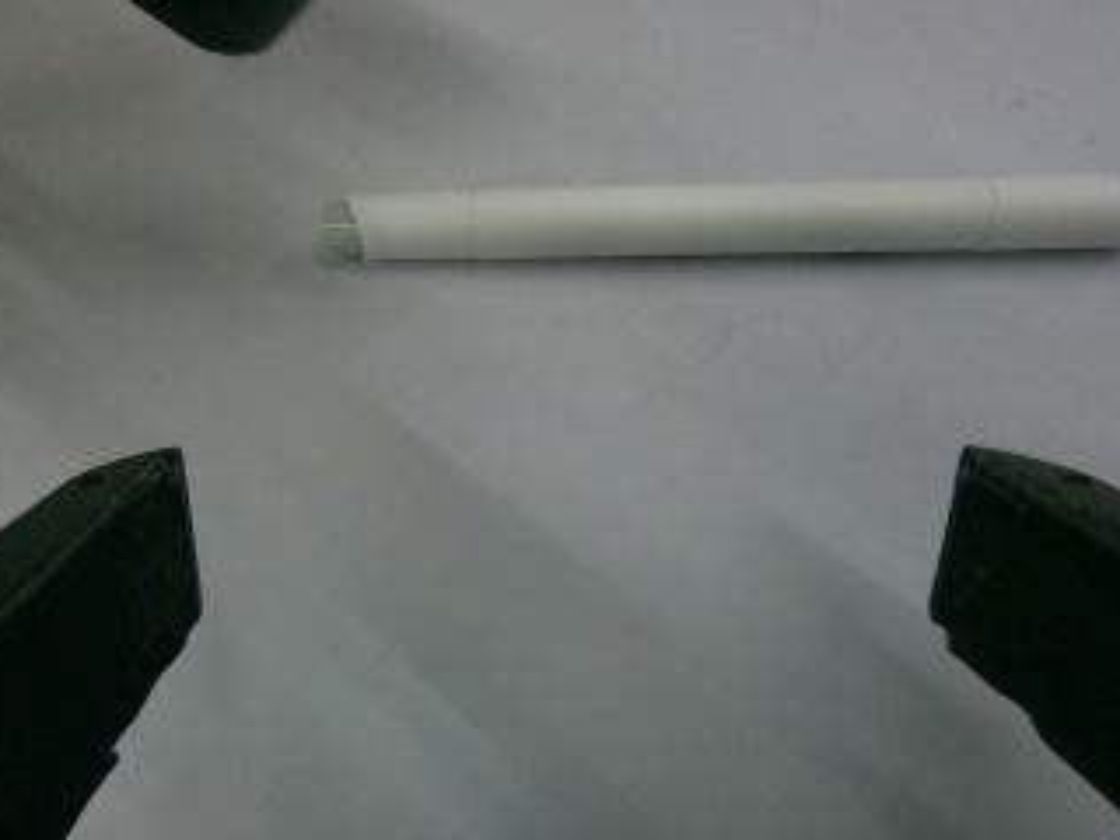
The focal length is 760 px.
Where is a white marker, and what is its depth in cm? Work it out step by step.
Pixel: (1083, 211)
Edge pixels: (746, 187), (748, 254)
Size in pixels = √((748 - 746)² + (254 - 187)²) = 67 px
Actual size ≈ 1.2 cm
Depth = focal length · actual size / size in pixels = 760 · 1.2 / 67 = 13.6 cm
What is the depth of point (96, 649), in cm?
6.9
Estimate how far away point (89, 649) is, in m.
0.068
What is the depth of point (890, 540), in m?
0.117
